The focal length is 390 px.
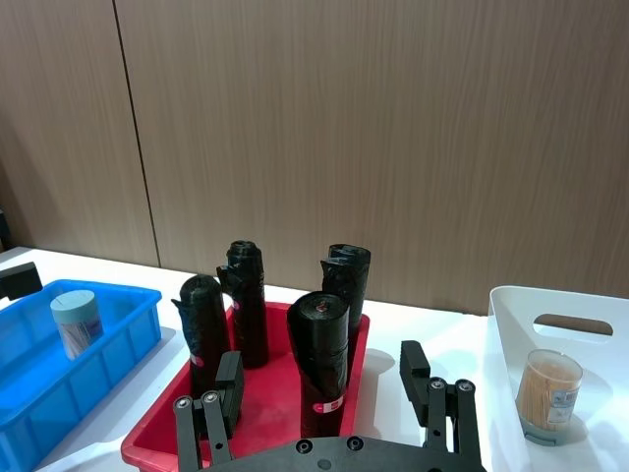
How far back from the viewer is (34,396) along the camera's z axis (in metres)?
0.345

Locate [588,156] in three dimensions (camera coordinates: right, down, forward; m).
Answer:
(0.331, -0.096, 0.461)

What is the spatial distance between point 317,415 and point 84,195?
65.4 centimetres

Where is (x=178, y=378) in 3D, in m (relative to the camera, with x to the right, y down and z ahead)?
(-0.127, 0.134, 0.366)

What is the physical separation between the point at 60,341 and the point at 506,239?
0.634 metres

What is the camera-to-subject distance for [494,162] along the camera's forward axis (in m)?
0.499

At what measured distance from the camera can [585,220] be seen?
19.21 inches

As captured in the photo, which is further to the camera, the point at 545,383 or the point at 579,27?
the point at 579,27

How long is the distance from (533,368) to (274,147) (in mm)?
438

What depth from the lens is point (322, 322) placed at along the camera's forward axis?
295 millimetres

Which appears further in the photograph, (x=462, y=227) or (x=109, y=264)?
(x=109, y=264)

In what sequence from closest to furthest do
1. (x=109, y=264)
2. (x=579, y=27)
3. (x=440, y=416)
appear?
(x=440, y=416), (x=579, y=27), (x=109, y=264)

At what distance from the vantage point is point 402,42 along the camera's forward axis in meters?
0.483

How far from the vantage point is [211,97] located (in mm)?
596

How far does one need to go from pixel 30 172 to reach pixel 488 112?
32.86 inches

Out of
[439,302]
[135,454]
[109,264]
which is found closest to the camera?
[135,454]

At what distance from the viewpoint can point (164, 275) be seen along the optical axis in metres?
0.723

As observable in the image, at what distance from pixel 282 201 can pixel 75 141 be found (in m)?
0.415

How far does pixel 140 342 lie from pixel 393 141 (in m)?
0.426

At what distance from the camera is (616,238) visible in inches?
19.04

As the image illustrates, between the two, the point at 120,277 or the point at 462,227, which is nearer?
the point at 462,227

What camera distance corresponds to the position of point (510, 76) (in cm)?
45.7

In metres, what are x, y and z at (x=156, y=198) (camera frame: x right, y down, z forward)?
(-0.279, -0.069, 0.693)
